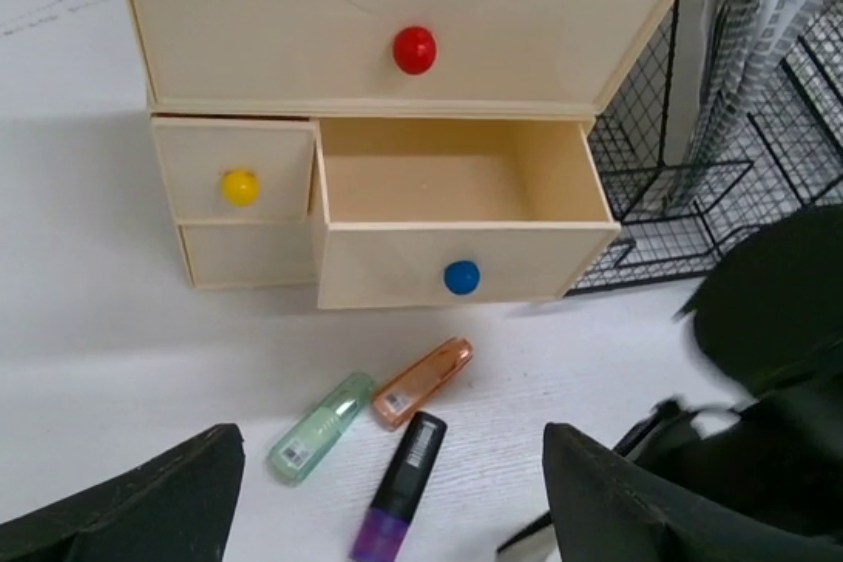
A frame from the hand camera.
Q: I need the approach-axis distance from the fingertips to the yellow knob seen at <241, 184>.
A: around 18.6 centimeters
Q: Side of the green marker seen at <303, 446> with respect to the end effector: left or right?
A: left
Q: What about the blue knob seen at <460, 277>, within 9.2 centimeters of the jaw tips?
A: no
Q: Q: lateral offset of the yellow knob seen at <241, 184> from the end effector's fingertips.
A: 8.0 centimeters to the left
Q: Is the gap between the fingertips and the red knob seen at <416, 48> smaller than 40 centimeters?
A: yes
